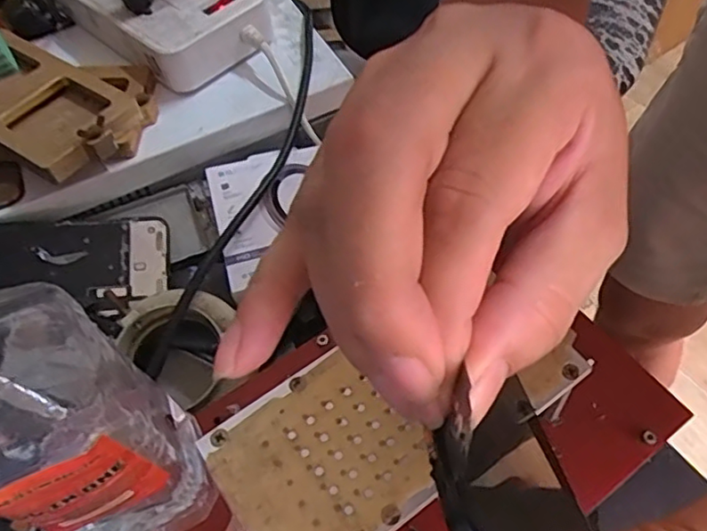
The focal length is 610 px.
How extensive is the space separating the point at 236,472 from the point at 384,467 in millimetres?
62

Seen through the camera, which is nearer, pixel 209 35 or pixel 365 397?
pixel 365 397

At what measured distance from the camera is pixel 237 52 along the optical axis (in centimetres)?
48.6

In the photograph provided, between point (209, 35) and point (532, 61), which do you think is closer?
point (532, 61)

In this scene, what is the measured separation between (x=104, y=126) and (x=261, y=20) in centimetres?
15.2

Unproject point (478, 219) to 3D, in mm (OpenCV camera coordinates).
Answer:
(27, -10, 131)

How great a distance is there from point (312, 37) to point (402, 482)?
1.254ft

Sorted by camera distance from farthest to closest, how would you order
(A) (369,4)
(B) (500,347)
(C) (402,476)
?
(A) (369,4)
(C) (402,476)
(B) (500,347)

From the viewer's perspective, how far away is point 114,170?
0.448 metres

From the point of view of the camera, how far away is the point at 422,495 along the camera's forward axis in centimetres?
24.3

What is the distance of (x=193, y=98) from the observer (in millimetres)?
487

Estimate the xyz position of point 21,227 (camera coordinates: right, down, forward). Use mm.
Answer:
(-227, -26, 432)

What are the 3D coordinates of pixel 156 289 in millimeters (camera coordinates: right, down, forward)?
(-135, 16, 426)

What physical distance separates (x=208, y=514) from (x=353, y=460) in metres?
0.087

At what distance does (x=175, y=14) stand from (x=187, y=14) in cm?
1.0

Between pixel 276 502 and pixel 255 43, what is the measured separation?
0.369 meters

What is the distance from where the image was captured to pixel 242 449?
0.261 meters

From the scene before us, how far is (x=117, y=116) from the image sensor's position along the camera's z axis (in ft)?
1.419

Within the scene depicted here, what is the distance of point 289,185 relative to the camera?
449 mm

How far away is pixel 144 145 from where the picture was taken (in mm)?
453

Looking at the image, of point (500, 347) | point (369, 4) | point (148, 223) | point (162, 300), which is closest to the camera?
point (500, 347)

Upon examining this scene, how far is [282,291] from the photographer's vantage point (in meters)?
0.154

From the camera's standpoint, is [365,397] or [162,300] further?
[162,300]
